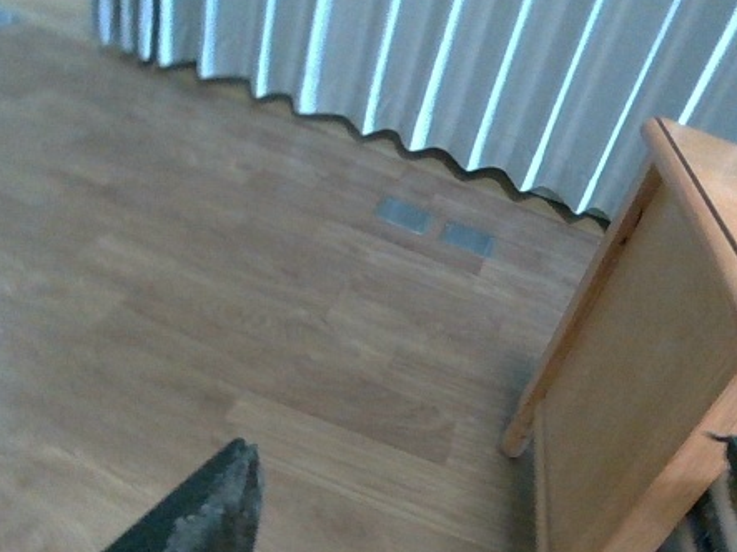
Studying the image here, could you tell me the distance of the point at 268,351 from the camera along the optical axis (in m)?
1.025

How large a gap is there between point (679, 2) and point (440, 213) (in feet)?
2.364

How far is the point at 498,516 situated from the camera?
85.2 cm

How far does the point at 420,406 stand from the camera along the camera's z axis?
3.298 feet

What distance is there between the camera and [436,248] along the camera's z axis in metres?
1.467

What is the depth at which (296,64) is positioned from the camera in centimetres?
182.9

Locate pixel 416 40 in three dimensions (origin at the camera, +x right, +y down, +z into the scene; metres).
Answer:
(0.125, -0.589, 1.716)

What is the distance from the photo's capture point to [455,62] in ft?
5.631

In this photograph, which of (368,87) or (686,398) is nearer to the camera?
(686,398)

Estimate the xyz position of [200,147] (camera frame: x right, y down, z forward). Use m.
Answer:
(-0.381, -0.291, 1.578)

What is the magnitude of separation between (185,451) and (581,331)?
513 millimetres

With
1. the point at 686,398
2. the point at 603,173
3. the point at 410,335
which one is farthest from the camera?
the point at 603,173

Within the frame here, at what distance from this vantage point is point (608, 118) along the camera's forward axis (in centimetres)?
166.7

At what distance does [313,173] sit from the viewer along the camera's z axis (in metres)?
1.624

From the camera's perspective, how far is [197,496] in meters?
0.082

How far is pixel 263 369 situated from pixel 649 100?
46.99 inches

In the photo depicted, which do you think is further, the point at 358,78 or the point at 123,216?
the point at 358,78

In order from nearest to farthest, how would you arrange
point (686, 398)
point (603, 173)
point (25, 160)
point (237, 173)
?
point (686, 398) → point (25, 160) → point (237, 173) → point (603, 173)

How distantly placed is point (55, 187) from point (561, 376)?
0.975 meters

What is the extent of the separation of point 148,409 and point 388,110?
1.194 meters

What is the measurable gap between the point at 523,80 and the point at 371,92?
15.38 inches

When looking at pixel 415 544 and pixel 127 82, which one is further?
pixel 127 82

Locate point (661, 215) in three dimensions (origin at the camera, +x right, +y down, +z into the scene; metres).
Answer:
(0.291, -0.061, 0.645)
